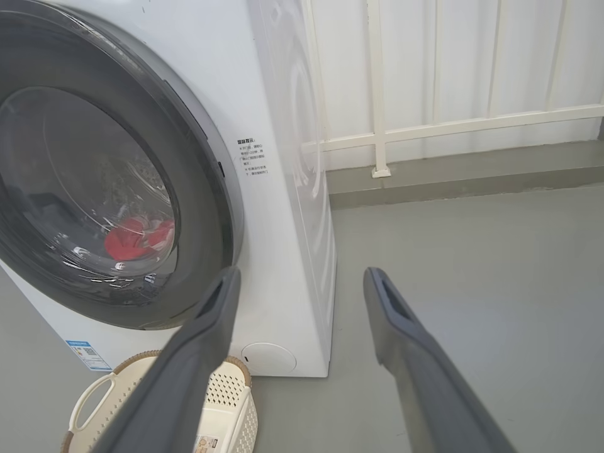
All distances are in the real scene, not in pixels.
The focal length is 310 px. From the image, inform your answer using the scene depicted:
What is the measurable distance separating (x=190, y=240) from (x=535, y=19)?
1161 mm

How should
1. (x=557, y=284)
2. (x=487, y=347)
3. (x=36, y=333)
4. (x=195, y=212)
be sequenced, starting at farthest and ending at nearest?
(x=36, y=333), (x=557, y=284), (x=487, y=347), (x=195, y=212)

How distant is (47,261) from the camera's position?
0.47m

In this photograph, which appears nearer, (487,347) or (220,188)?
(220,188)

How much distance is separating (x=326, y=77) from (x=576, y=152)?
0.90m

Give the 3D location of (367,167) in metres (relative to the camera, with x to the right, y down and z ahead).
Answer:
(0.248, -0.228, 1.185)

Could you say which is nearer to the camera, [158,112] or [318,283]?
[158,112]

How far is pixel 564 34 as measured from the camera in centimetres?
89.2

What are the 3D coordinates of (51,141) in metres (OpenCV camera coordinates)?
(-0.394, -0.133, 0.456)

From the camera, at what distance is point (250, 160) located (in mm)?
356

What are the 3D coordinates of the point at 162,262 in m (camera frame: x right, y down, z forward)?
(-0.217, 0.055, 0.468)

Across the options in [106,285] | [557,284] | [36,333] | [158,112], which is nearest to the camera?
[158,112]

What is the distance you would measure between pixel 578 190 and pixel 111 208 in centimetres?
130.3

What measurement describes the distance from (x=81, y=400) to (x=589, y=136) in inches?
65.06

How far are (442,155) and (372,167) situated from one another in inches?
10.66

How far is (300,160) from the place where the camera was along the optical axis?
0.46 metres

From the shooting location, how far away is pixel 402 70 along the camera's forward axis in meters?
0.99

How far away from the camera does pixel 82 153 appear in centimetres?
45.5

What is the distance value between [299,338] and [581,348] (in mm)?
509

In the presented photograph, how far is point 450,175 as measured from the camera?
106.8cm

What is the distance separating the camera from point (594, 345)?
0.55 meters

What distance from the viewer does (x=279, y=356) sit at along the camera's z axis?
21.35 inches

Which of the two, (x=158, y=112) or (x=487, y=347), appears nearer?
(x=158, y=112)
